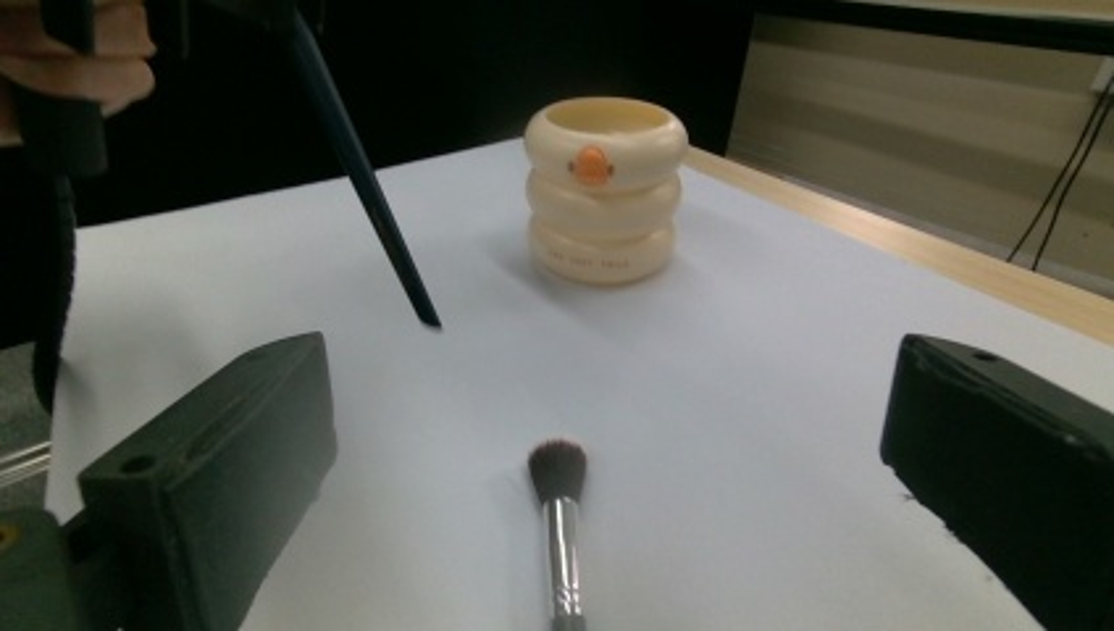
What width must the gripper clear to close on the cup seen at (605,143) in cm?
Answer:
9.8 centimeters
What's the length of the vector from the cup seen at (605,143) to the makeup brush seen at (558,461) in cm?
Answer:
18.0 centimeters
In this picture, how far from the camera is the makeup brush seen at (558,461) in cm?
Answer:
23.6 centimeters
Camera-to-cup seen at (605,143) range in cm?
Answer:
31.9 centimeters
